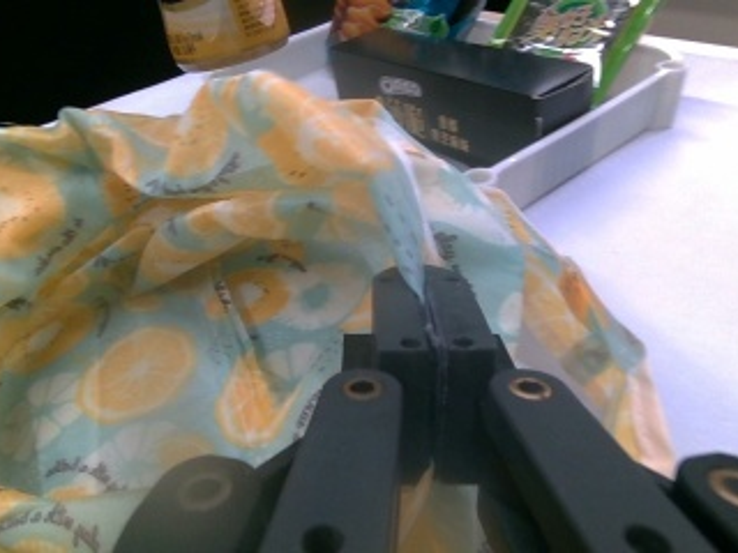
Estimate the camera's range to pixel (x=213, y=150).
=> I'd estimate 17.0cm.
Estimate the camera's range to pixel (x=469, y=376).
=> I'd estimate 7.9cm.
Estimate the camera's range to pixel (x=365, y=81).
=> I'd estimate 34.3cm.
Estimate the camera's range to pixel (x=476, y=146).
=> I'd estimate 28.6cm.
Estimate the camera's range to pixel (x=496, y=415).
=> I'd estimate 6.8cm.
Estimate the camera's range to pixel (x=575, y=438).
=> I'd estimate 6.1cm.
